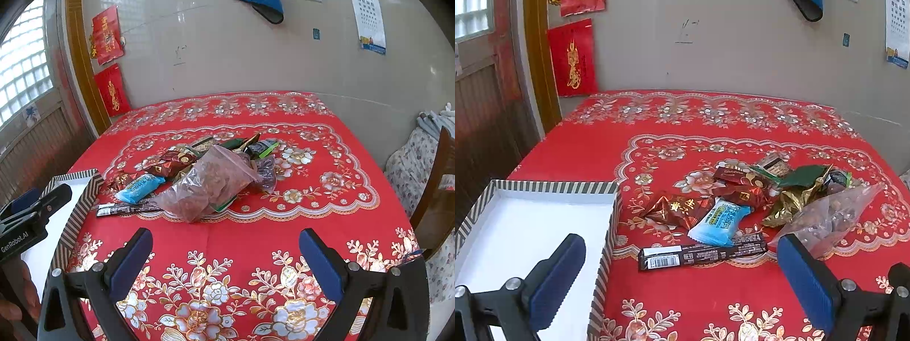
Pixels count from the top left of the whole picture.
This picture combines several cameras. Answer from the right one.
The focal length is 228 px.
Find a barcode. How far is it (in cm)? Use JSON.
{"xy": [663, 261], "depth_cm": 22.0}
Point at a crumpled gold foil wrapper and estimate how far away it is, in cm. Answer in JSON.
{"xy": [798, 201], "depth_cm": 28.1}
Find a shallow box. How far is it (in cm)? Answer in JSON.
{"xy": [543, 188], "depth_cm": 27.2}
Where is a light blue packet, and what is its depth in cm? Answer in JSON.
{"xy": [718, 221], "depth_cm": 24.4}
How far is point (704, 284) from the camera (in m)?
0.210
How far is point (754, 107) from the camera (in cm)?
59.3
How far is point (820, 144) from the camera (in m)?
0.445
